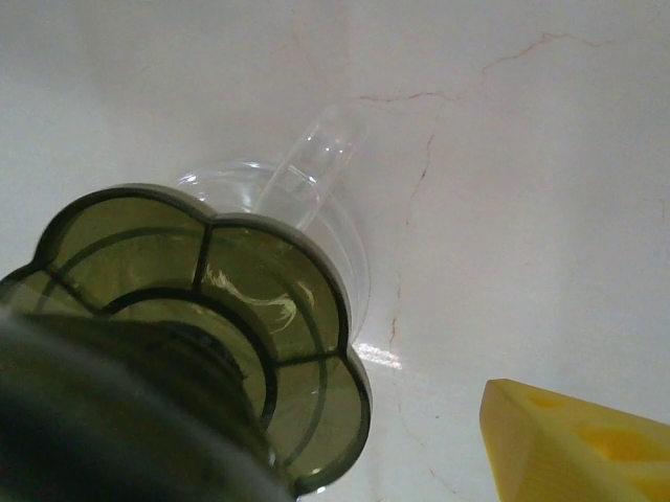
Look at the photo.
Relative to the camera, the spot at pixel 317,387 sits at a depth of 0.098 meters.
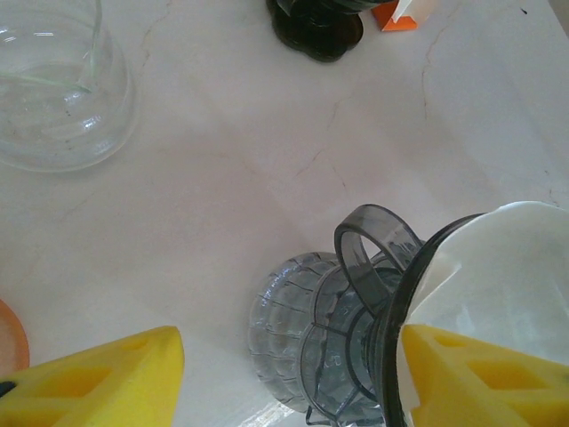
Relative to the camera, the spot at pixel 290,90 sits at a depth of 0.308 meters.
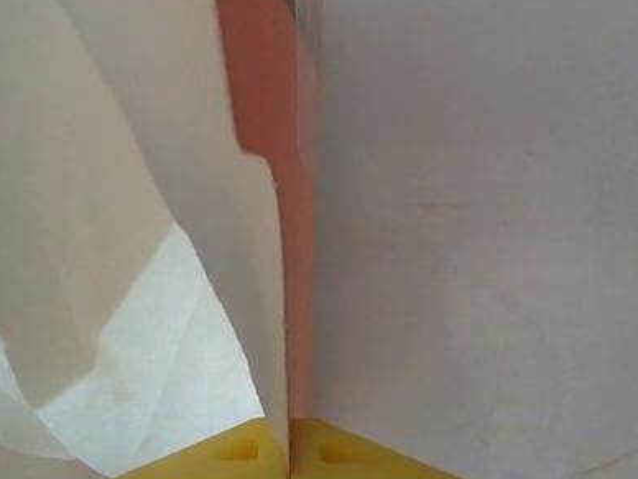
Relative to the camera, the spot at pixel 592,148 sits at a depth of 0.172 meters.
